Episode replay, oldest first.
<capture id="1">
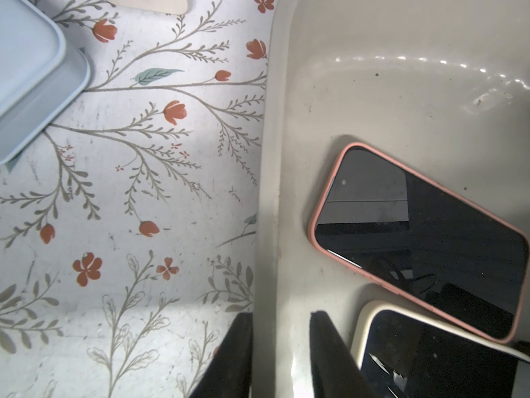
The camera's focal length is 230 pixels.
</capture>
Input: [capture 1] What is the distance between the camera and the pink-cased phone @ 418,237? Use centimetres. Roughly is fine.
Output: The pink-cased phone @ 418,237 appears at a camera distance of 14 cm.
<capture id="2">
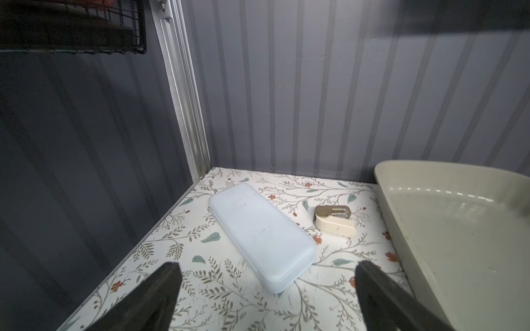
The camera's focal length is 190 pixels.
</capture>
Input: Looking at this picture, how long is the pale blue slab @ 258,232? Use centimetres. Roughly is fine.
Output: The longest side of the pale blue slab @ 258,232 is approximately 20 cm.
